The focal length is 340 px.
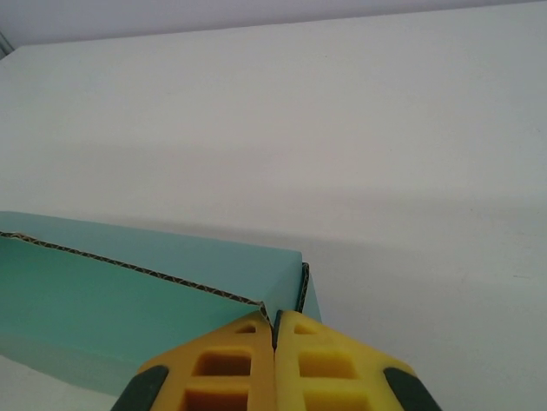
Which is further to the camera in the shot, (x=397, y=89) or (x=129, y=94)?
(x=129, y=94)

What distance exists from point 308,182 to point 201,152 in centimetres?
11.8

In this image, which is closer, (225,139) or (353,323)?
(353,323)

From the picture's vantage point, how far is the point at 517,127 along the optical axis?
0.278 meters

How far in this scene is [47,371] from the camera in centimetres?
19.7

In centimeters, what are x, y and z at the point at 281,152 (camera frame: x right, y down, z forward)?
(0.7, -4.8, 31.1)

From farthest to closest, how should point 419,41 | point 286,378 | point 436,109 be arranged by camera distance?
point 419,41 > point 436,109 > point 286,378

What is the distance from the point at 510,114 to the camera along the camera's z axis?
0.952ft

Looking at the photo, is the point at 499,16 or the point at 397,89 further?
the point at 499,16

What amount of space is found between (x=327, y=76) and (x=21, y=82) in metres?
0.489

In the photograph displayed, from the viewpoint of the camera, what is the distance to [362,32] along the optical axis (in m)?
0.438

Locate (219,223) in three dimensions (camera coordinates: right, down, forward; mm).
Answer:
(-43, 14, 268)

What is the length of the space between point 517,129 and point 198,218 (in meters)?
0.273

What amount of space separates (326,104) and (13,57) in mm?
615

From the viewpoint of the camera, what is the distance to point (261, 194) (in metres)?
0.281

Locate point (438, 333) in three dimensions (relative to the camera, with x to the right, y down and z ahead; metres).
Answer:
(0.092, 0.071, 0.187)

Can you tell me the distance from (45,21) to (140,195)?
1.638ft

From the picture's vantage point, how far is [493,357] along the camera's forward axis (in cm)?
17.4

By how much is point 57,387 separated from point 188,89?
0.333 meters

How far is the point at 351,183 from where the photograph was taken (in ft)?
0.889

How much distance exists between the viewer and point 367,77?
0.366 metres

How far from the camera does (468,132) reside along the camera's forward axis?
0.933 feet

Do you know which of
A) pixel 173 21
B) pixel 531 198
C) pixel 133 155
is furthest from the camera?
pixel 173 21
